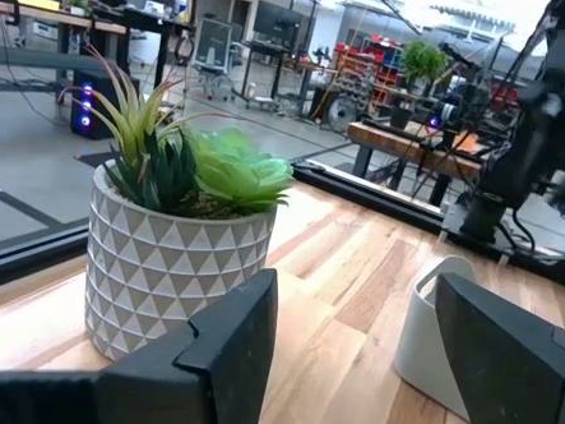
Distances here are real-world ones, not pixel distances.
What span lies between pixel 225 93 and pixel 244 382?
473.9 cm

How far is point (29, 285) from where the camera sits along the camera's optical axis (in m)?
0.364

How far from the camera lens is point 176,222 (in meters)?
0.258

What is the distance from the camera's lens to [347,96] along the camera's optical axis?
4047 mm

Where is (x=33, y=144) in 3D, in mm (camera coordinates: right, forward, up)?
(-1721, 3073, 465)

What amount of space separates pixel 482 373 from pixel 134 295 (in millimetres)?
242

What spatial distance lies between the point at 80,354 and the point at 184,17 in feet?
12.557

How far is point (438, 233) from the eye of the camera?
2.355 ft

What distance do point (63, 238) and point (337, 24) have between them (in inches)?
171.34

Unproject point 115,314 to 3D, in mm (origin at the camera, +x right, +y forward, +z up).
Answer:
(-111, 288, -69)

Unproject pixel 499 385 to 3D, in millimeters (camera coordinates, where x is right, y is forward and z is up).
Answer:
(40, 71, -32)

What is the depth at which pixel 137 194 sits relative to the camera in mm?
270

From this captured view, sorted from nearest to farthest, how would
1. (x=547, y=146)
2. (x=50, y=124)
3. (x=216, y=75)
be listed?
1. (x=547, y=146)
2. (x=50, y=124)
3. (x=216, y=75)

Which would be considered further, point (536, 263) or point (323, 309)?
point (536, 263)

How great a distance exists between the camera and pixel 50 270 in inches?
15.35

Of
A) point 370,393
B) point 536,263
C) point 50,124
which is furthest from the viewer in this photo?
point 50,124

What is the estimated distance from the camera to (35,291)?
359mm

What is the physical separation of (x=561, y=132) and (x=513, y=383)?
0.415 meters

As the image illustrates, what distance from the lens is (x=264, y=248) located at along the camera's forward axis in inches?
12.21

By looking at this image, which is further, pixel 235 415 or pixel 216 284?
pixel 216 284

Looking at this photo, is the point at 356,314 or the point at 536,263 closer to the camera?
the point at 356,314

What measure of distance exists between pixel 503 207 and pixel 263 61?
4.295 meters

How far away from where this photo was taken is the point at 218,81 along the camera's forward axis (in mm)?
4555
